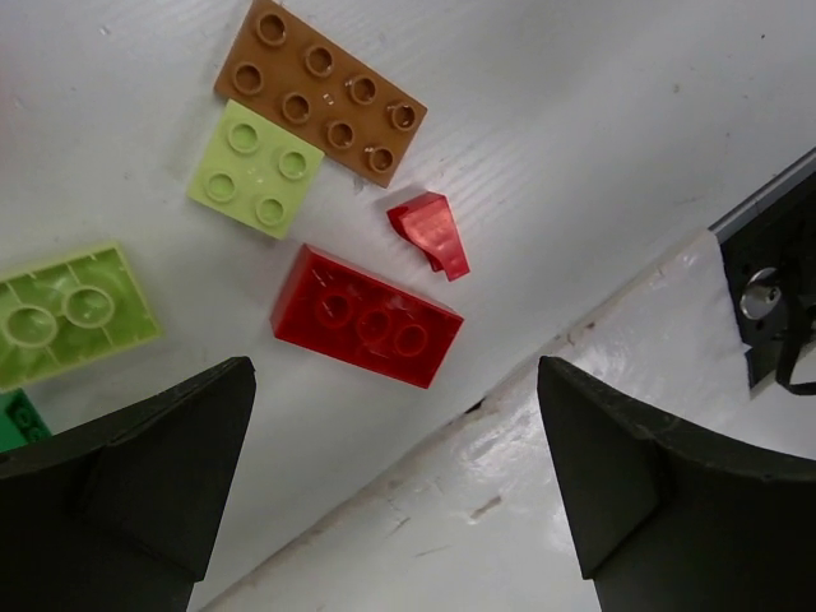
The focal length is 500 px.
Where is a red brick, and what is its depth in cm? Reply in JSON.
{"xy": [367, 318], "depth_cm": 17.9}
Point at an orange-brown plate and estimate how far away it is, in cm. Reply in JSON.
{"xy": [320, 93], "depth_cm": 15.9}
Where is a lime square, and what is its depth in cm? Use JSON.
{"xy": [256, 170], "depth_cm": 15.1}
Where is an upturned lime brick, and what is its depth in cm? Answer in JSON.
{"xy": [70, 313], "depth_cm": 14.4}
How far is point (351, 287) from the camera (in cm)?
17.4
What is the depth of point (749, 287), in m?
0.27
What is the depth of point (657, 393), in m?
0.27
